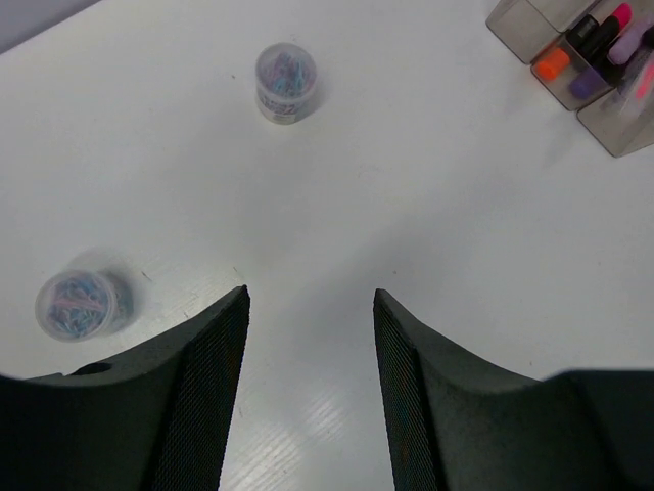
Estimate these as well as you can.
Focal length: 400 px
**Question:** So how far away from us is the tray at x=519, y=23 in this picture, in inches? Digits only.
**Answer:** 17.7

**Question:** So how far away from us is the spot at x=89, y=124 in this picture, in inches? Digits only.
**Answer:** 15.6

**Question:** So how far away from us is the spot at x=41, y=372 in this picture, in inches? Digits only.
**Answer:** 14.1

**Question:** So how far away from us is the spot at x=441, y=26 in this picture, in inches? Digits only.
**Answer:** 18.5

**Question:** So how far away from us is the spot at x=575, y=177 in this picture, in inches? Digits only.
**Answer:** 18.5

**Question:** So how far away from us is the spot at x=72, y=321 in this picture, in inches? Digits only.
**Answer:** 12.9

